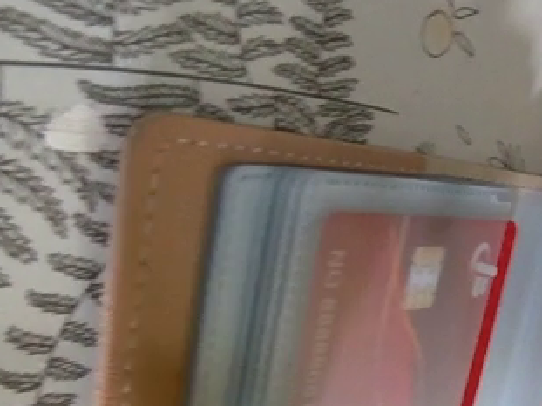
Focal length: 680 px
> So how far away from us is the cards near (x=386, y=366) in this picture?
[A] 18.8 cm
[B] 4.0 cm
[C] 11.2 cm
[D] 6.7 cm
[C] 11.2 cm
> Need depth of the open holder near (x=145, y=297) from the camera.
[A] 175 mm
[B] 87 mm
[B] 87 mm
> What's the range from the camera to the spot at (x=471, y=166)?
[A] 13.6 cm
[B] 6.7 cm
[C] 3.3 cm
[A] 13.6 cm
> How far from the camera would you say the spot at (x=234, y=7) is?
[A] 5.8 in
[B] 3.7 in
[B] 3.7 in
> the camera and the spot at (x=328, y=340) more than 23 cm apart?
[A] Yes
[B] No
[B] No
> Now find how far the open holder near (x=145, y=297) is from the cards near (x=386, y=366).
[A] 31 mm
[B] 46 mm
[B] 46 mm
